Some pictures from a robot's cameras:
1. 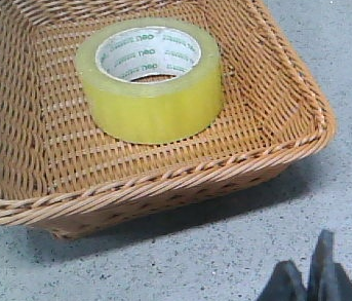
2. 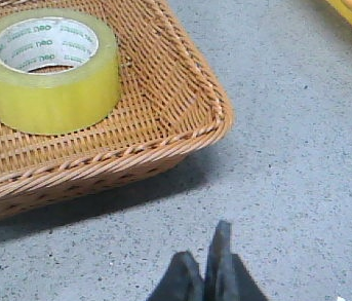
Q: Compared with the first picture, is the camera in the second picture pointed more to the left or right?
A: Right
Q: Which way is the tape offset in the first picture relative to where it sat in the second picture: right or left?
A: Right
